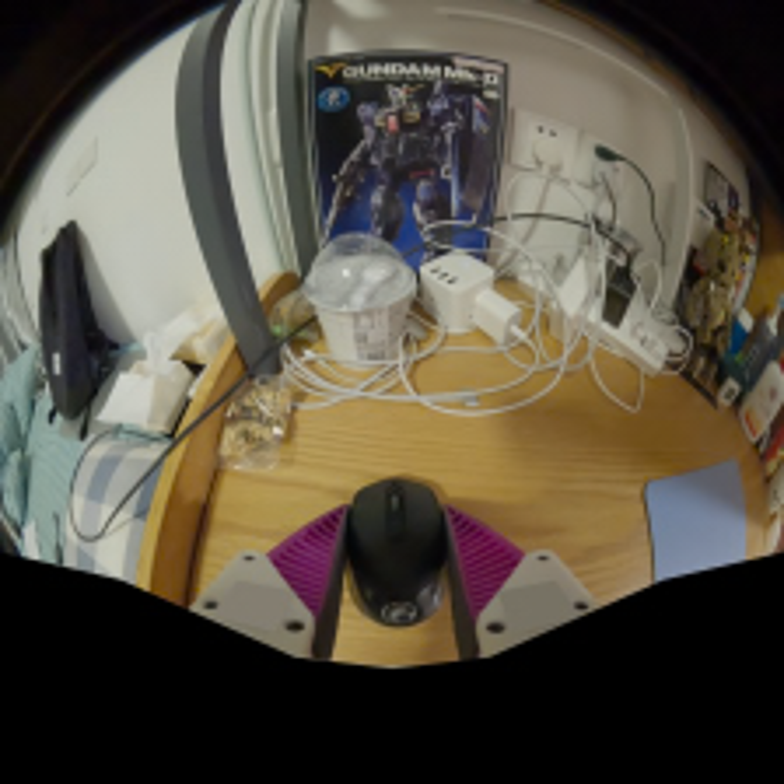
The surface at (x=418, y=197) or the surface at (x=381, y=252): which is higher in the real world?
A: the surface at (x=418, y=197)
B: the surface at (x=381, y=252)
A
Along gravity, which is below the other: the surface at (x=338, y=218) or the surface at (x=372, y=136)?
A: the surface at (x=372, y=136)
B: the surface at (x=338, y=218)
B
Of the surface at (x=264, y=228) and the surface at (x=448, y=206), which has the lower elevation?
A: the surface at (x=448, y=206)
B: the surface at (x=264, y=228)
B
